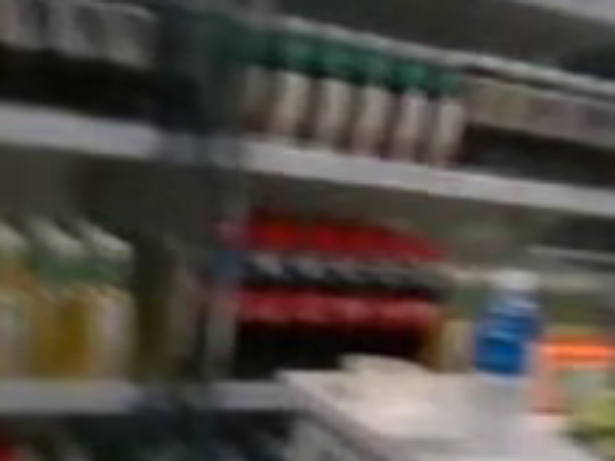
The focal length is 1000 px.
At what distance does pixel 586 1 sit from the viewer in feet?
5.764

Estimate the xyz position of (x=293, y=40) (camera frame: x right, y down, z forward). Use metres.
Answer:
(-0.021, -0.275, 1.500)

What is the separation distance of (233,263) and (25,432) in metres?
0.462

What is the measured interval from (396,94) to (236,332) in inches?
17.98

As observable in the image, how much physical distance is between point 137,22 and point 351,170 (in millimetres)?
392

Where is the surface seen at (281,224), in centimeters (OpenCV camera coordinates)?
(-4.2, -0.7, 160.0)

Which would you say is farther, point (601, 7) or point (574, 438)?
point (601, 7)

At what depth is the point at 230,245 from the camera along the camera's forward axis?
1329 millimetres

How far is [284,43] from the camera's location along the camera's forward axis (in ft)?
4.907

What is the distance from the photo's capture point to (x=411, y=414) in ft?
4.066

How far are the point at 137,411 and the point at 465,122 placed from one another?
72.3 centimetres

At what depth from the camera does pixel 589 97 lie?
179.2 centimetres

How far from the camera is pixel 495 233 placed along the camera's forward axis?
198.4cm

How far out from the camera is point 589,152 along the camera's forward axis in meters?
1.825

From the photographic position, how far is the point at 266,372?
59.85 inches

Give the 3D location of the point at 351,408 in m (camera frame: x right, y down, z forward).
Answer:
(0.053, 0.220, 1.216)

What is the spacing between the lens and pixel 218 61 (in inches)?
50.55

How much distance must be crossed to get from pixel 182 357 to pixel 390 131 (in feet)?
1.724

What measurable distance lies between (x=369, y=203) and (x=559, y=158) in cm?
34.6
